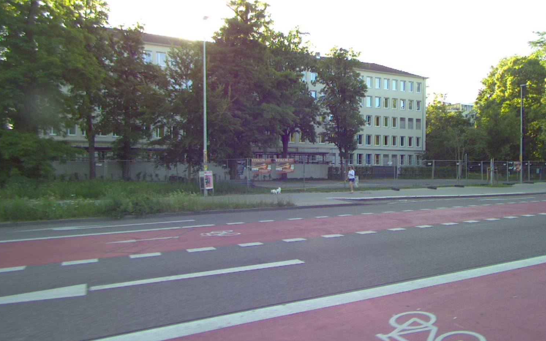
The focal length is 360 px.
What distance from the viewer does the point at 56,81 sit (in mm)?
16731

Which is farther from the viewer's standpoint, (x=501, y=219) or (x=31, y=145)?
(x=31, y=145)

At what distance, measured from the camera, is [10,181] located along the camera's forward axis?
15598 mm

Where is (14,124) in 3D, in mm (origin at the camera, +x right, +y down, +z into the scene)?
(-13541, -2325, 19044)

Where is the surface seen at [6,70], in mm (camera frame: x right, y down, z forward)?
(-11577, -4179, 15800)

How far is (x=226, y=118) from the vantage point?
22.8 metres

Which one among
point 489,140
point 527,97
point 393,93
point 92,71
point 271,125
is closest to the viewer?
point 92,71

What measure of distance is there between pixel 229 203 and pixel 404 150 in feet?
187

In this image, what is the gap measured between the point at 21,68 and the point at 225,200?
36.3ft

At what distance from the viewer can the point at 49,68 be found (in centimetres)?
1632

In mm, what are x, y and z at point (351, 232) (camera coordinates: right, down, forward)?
(1778, 1347, 8086)

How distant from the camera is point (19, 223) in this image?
10.5 metres

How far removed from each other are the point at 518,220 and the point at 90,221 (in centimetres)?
1227

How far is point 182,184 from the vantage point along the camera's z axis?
18.3m

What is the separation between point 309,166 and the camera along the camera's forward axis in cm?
4722

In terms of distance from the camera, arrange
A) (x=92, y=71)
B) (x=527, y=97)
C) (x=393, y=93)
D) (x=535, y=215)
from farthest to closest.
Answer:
(x=393, y=93), (x=527, y=97), (x=92, y=71), (x=535, y=215)

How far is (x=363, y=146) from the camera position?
61.5 metres

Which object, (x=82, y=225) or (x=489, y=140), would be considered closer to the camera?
(x=82, y=225)

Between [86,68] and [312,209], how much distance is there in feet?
43.9

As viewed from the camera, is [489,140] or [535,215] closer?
[535,215]

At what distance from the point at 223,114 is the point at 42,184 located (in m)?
10.0

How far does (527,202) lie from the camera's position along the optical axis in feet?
50.0

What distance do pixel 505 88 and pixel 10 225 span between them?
61555mm
